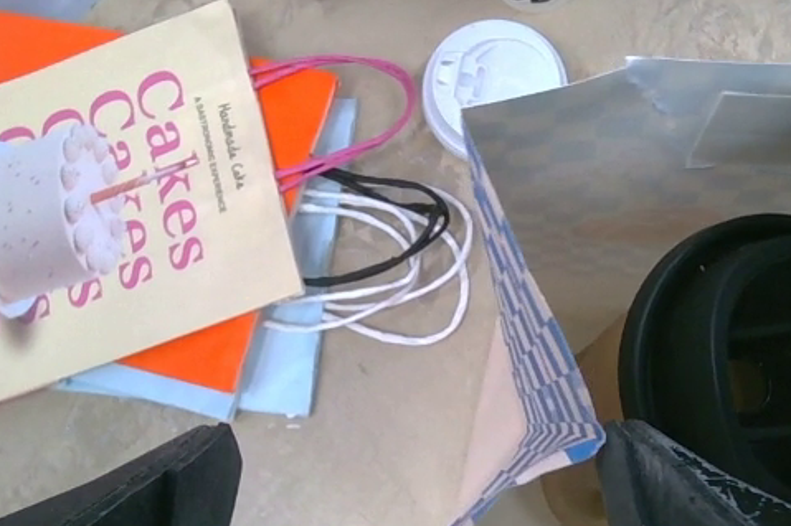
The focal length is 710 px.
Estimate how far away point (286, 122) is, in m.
0.437
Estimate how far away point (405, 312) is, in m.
0.432
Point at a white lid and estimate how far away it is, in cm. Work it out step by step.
Pixel: (492, 65)
Opposite edges: (426, 120), (539, 35)
Size in pixels = sqrt((539 - 426)**2 + (120 - 35)**2) = 141 px
Actual size ~ 8.6 cm
Distance = focal length * actual size / size in pixels = 710 * 8.6 / 141 = 43.3 cm
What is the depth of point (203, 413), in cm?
42.2
